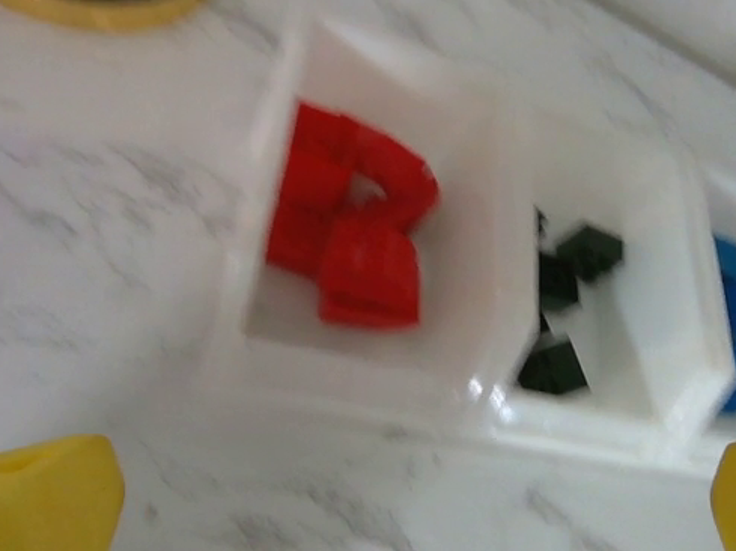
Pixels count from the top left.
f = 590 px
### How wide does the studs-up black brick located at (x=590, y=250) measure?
30 mm.

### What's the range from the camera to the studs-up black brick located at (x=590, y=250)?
359 mm.

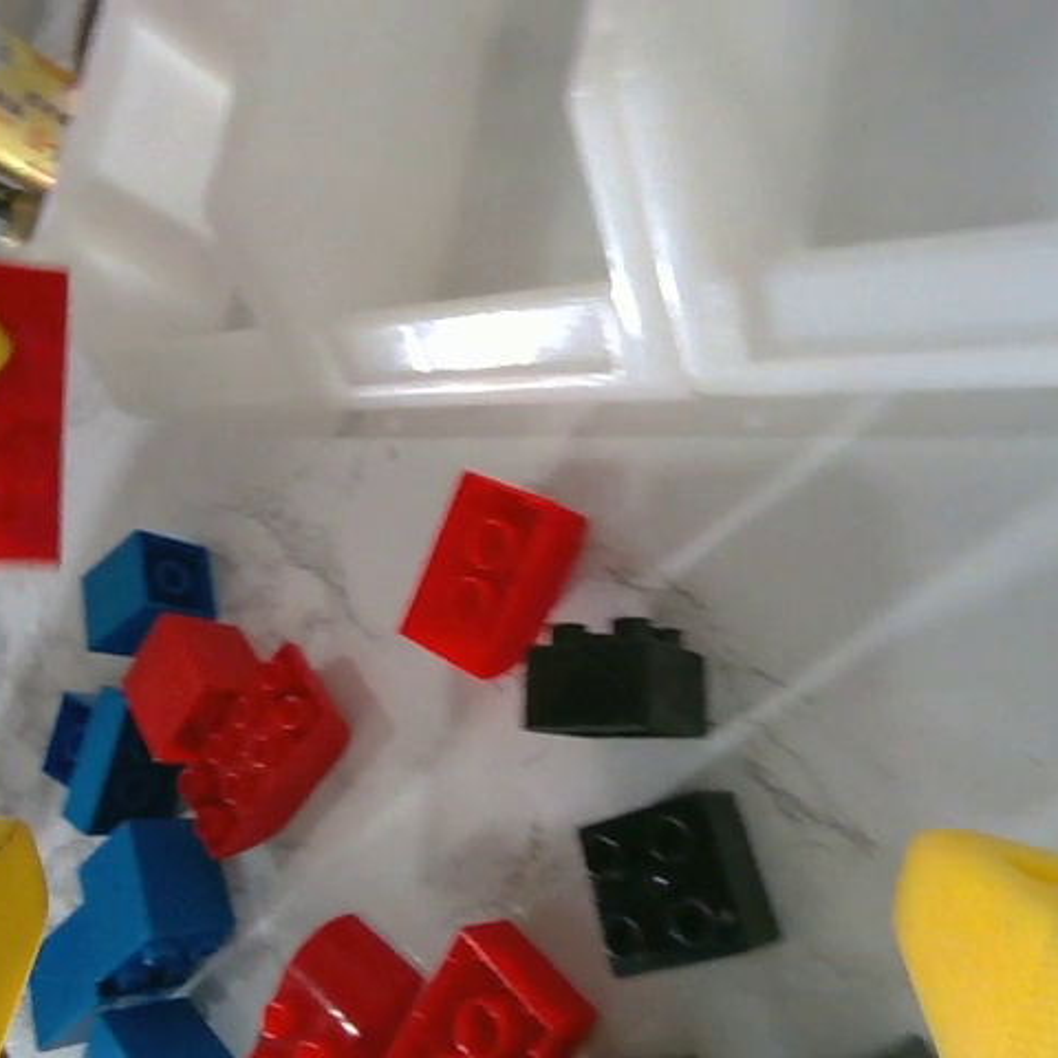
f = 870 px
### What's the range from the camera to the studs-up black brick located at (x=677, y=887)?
175 mm.

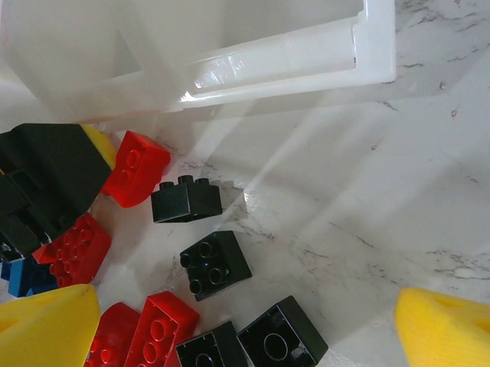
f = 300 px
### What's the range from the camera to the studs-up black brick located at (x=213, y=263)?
174 mm.

